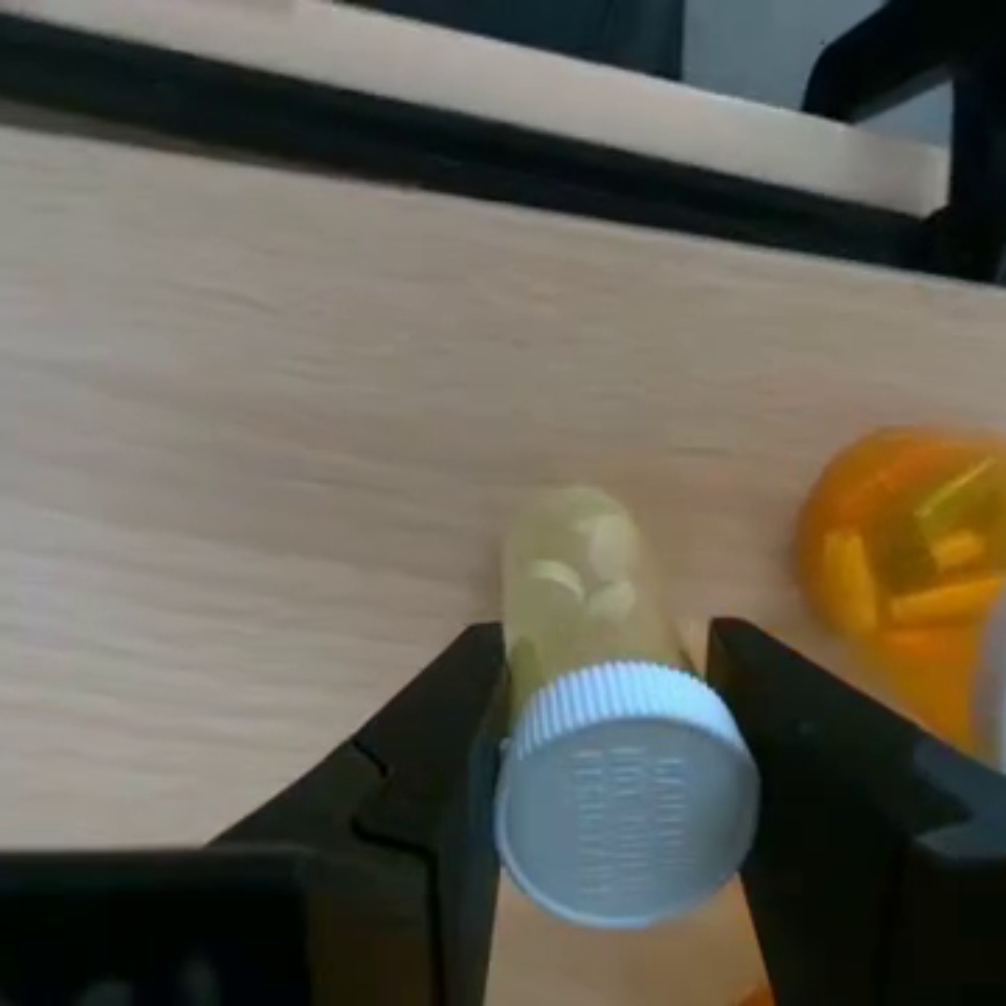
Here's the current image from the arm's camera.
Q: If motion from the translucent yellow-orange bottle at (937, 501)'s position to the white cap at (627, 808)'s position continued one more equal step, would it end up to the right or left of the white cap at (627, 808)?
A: left
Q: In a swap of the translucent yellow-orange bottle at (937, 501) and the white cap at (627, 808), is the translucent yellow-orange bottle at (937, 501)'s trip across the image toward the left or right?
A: left
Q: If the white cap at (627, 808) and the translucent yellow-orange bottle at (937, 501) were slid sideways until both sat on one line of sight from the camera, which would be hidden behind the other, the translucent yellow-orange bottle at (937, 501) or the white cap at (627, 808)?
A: the translucent yellow-orange bottle
